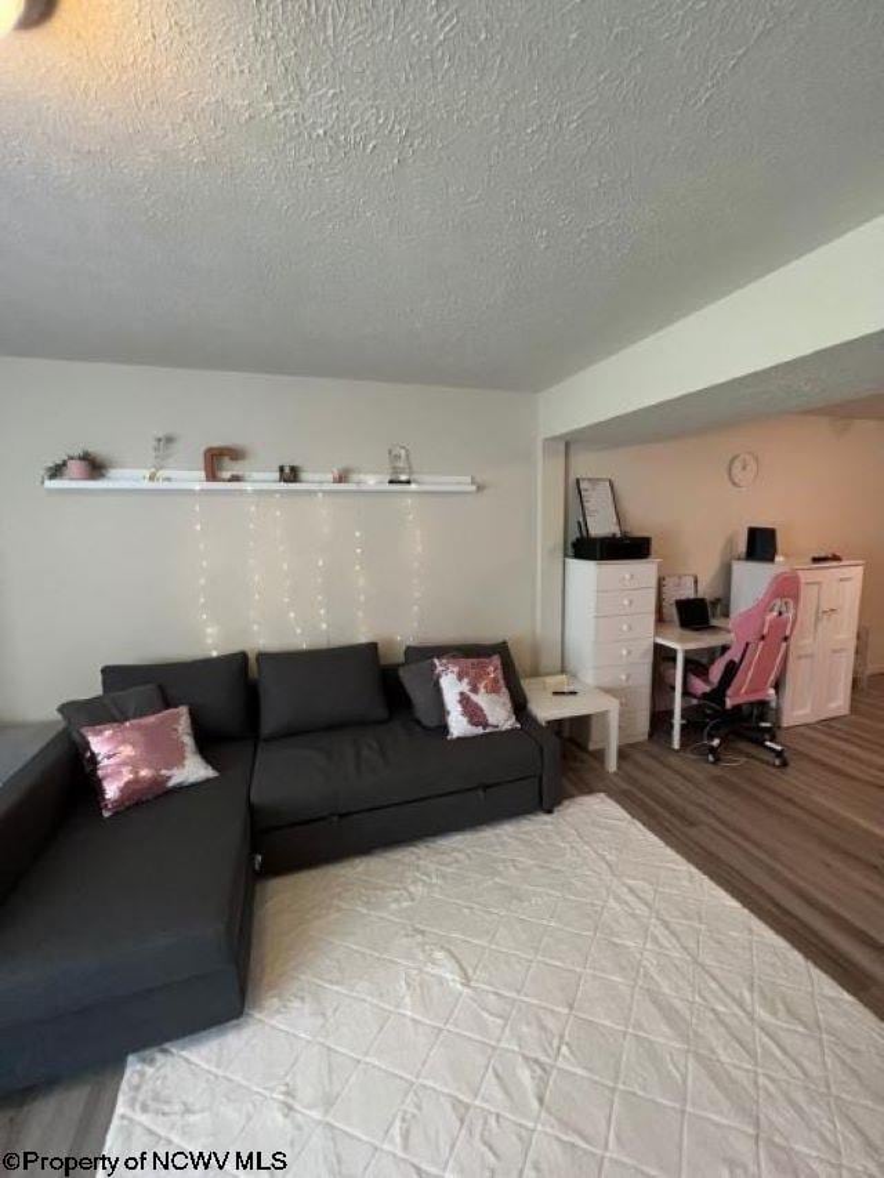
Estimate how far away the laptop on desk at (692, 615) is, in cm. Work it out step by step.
Edge pixels: (675, 613), (710, 613)
True span ~ 26.4 cm
Apparent span = 710 - 675 = 35 px
Focal length ~ 480 px
Distance = focal length * true span / apparent span = 480 * 26.4 / 35 = 362.1 cm
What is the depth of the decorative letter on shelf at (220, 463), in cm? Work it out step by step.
Edge pixels: (202, 457), (245, 457)
True span ~ 23.5 cm
Apparent span = 245 - 202 = 43 px
Distance = focal length * true span / apparent span = 480 * 23.5 / 43 = 262.3 cm
